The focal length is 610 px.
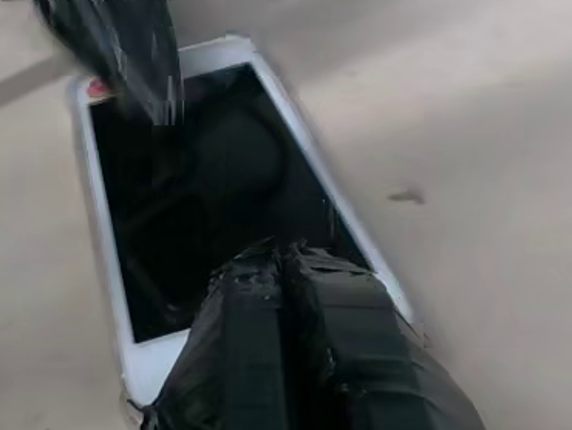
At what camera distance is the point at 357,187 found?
0.478 ft

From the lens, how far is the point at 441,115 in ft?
0.520

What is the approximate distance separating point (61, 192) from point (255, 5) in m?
0.086

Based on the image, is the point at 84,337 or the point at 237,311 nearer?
the point at 237,311

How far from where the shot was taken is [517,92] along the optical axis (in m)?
0.164

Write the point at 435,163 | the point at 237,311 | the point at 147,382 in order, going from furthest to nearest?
the point at 435,163 → the point at 147,382 → the point at 237,311

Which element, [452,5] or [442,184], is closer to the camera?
[442,184]

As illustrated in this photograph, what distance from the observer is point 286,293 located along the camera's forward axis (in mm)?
79

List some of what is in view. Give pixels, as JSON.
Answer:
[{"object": "phone", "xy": [195, 186]}]

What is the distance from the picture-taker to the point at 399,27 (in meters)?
0.182

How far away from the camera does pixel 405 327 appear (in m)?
0.075

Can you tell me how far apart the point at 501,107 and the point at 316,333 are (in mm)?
112

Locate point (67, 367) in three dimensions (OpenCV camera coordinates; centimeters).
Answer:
(-4.4, 3.0, 11.7)

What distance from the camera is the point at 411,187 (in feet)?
0.475

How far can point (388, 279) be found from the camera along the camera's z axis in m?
0.130

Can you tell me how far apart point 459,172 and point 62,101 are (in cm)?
10.6

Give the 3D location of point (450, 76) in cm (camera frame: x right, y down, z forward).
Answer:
(4.3, -3.7, 16.8)

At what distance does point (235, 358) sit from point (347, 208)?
0.083 metres
